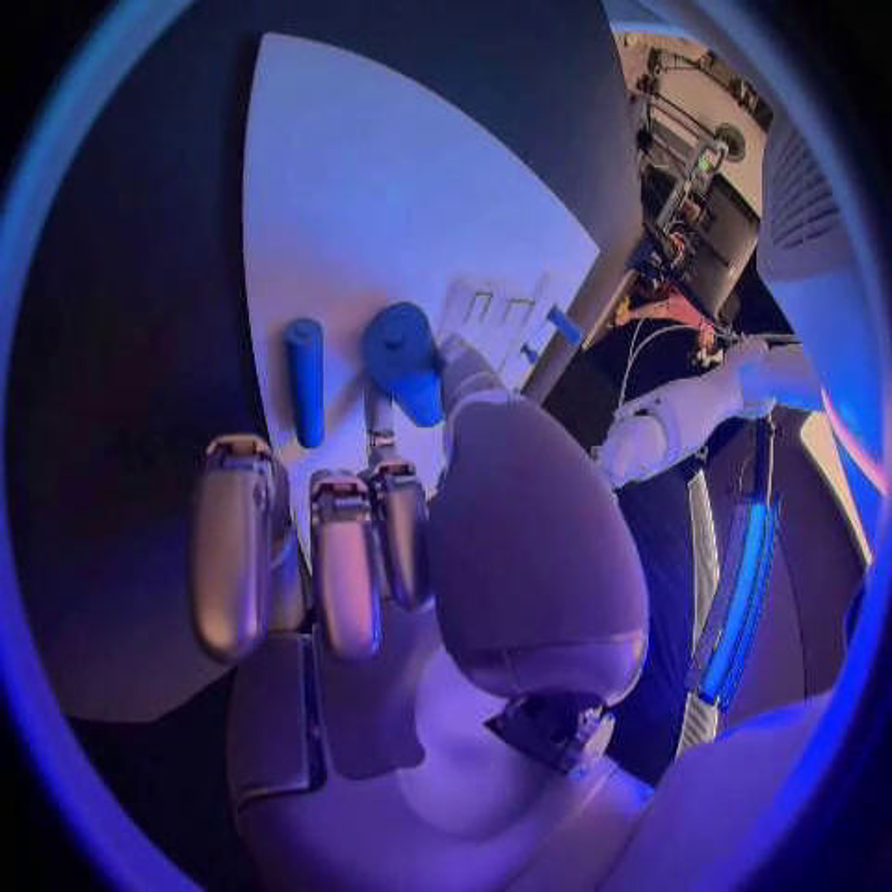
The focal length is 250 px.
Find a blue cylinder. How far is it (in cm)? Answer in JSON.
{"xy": [305, 335], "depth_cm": 8.1}
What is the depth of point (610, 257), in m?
0.32
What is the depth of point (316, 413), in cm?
10.2
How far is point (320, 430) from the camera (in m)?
0.11
